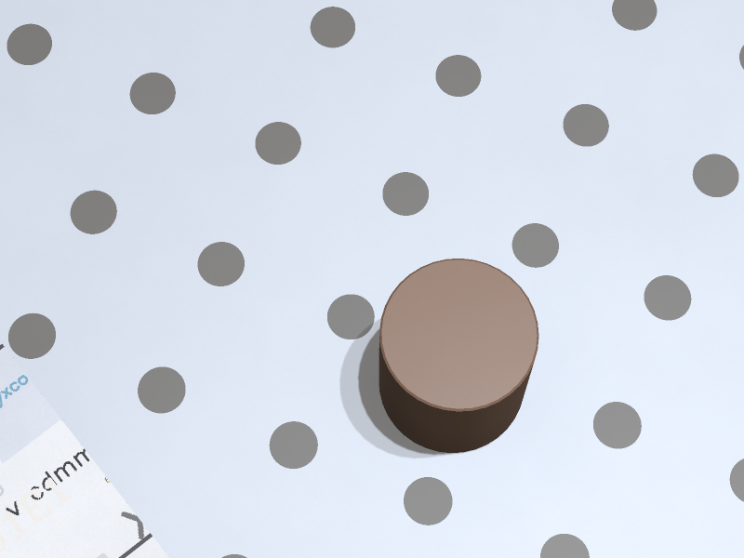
> nearer the camera? the cylinder at column 456, row 354 or the surface at column 401, row 78
The cylinder at column 456, row 354
> Along the viewing direction, how far away is the surface at column 57, row 535? Round it.
Approx. 61 centimetres
> What's the 3D distance the cylinder at column 456, row 354 to the surface at column 128, row 523? Round it.
Approx. 12 centimetres
> Looking at this photo, what's the depth of the surface at column 46, row 498? Round it.
Approx. 62 centimetres
